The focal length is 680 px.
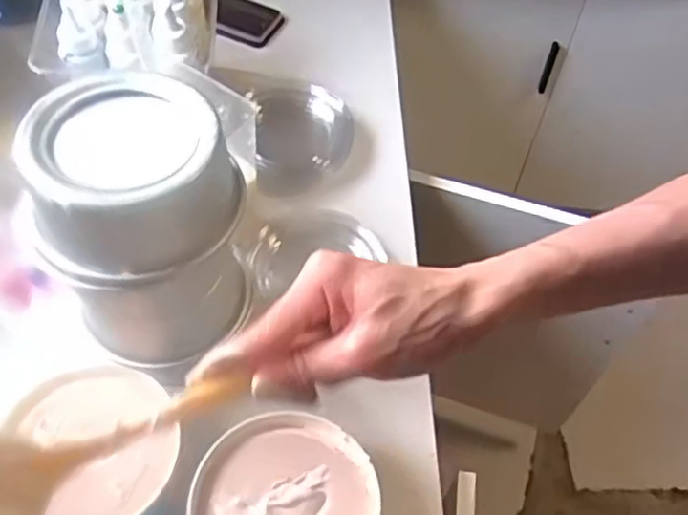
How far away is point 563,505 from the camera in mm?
1425

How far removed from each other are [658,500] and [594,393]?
298 mm

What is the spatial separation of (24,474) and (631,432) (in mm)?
1369

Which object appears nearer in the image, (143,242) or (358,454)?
(143,242)

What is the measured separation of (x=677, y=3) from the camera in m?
1.283

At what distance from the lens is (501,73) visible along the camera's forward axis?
143.3 centimetres

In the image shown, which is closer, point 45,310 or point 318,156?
point 45,310

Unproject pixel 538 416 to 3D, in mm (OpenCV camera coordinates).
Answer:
(414, 337, 1421)

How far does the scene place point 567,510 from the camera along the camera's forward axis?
4.635ft

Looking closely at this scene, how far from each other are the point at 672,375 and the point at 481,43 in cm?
76.4

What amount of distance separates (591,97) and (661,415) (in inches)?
27.31

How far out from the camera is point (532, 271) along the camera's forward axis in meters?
0.352

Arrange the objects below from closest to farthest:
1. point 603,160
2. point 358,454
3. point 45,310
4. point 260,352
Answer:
point 260,352 → point 358,454 → point 45,310 → point 603,160

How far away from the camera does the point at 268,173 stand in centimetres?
84.5

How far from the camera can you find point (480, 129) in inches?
60.82

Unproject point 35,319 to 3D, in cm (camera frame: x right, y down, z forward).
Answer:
(-32.6, 6.6, 72.5)

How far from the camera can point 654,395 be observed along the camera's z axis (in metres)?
1.358

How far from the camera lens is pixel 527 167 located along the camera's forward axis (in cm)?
162.0

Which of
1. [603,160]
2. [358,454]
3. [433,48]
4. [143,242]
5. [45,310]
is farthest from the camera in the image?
[603,160]

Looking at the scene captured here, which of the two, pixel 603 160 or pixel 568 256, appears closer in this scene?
pixel 568 256

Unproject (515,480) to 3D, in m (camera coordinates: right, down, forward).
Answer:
(0.379, 0.492, 1.473)

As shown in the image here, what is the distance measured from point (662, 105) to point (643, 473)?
80.8 centimetres

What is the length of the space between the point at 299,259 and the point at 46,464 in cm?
50.9
